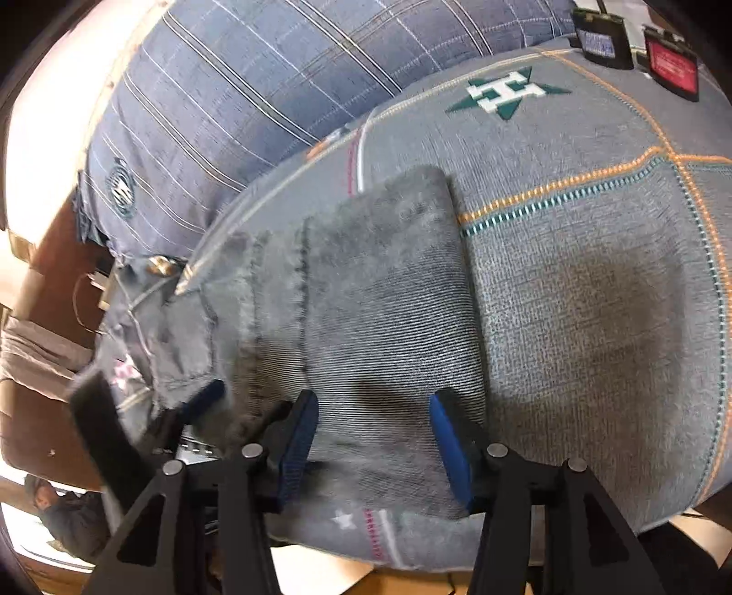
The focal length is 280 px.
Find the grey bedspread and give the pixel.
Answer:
(594,298)

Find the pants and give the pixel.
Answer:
(379,311)

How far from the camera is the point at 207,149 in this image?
1.393 feet

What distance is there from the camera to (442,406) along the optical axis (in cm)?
11.0

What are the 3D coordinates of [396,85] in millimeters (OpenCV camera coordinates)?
(43, -386, 350)

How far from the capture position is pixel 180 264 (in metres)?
0.59

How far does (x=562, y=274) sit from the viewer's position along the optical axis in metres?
0.12

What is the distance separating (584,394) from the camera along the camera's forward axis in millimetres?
96

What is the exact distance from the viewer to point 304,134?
0.43m

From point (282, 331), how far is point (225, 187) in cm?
49.5

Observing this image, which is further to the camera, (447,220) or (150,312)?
(150,312)

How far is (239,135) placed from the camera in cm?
41.0

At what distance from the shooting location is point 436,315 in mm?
140

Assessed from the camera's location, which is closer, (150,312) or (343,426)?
(343,426)

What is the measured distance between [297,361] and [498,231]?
150 mm

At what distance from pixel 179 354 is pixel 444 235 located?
1.084 feet

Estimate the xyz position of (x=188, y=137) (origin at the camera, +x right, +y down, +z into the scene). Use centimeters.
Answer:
(-37.5, -36.8, 39.6)

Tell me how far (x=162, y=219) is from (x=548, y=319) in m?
0.78

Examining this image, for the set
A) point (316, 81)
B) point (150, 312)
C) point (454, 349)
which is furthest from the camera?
point (150, 312)
